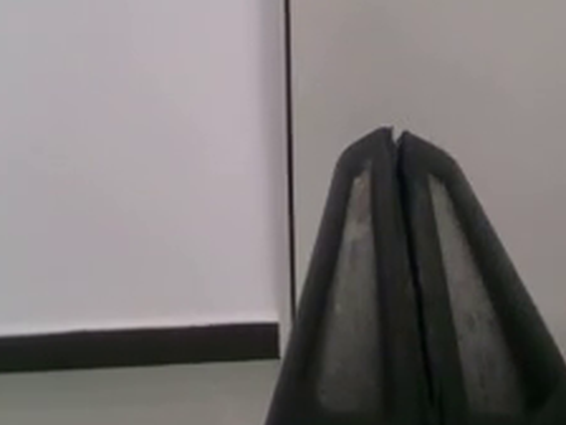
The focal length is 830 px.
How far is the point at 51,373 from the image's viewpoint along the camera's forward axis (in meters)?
0.969

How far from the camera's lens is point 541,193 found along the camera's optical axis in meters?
0.474

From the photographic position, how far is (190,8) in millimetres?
666

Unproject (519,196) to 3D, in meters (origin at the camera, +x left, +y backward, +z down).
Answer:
(-0.137, -0.474, -0.010)

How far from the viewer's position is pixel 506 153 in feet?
1.476

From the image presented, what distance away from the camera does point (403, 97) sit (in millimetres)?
418

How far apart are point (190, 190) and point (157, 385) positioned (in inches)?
10.71

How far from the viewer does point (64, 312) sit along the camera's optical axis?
0.910m

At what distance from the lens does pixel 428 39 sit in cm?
39.5

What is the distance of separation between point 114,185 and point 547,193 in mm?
443

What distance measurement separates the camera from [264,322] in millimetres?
922

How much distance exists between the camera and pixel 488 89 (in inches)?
16.46

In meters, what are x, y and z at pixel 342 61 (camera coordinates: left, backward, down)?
(-0.029, -0.400, -0.073)

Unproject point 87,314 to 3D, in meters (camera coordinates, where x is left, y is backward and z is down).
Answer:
(0.212, -0.914, 0.110)
